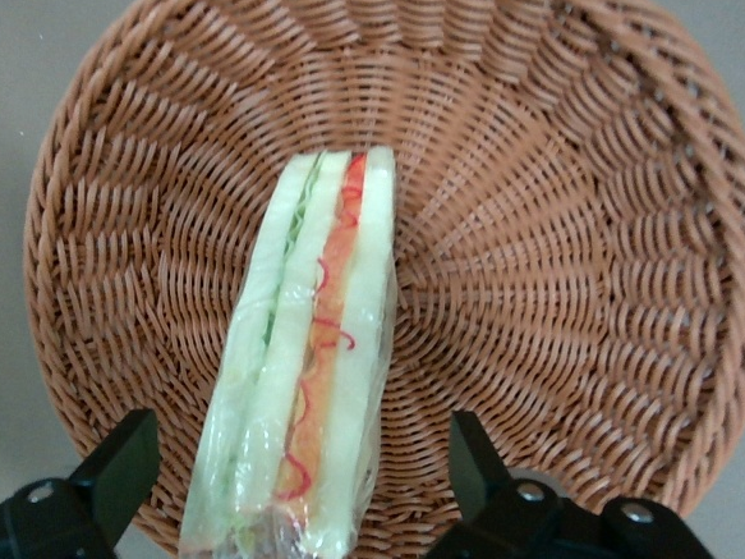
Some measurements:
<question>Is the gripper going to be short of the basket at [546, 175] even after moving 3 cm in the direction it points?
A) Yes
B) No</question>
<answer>A)</answer>
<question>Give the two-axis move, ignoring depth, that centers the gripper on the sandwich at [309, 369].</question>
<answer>right by 0.1 cm; up by 1.9 cm</answer>
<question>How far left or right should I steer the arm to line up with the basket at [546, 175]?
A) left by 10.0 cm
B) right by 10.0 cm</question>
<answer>B)</answer>
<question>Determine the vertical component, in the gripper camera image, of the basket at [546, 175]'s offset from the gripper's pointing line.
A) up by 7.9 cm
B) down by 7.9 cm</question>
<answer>A)</answer>
